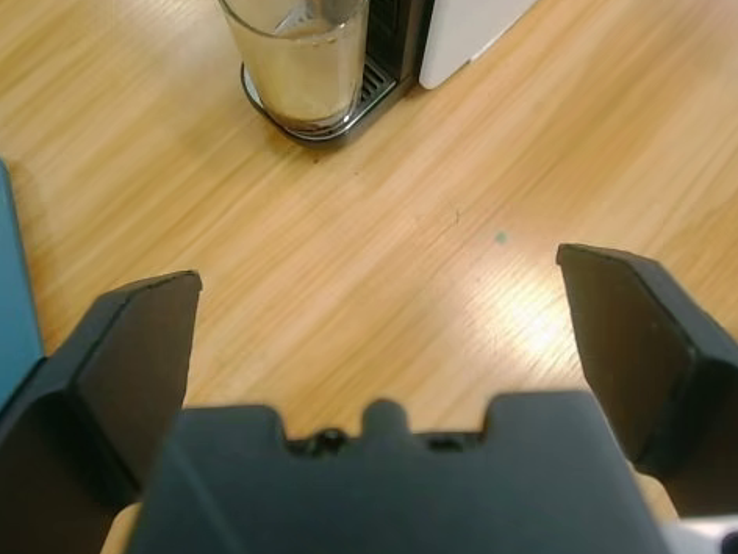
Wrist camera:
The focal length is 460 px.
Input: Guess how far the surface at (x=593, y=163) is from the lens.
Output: about 32.7 cm
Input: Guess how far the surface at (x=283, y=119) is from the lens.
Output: about 28.8 cm
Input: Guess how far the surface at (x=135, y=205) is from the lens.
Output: about 30.6 cm
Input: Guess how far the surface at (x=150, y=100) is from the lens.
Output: about 32.3 cm
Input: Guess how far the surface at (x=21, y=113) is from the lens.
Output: about 31.6 cm
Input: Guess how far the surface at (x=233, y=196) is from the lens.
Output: about 31.0 cm
